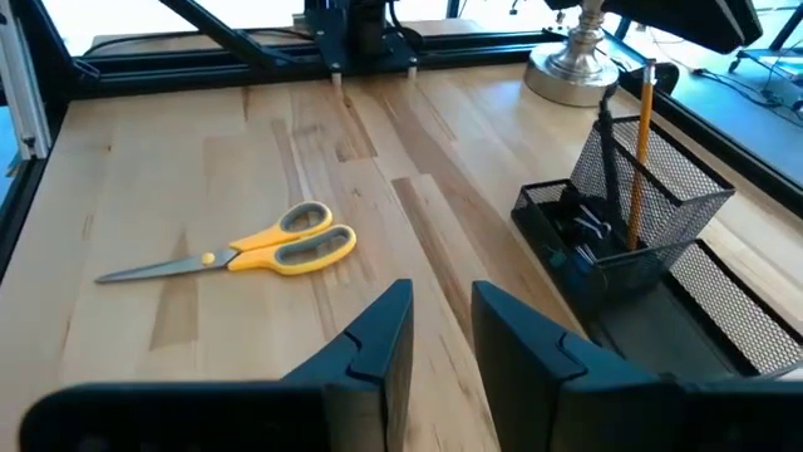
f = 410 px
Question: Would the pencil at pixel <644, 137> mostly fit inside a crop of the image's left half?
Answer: no

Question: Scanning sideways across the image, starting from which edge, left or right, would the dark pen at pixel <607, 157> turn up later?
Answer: left

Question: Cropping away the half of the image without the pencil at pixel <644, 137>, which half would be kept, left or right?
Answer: right

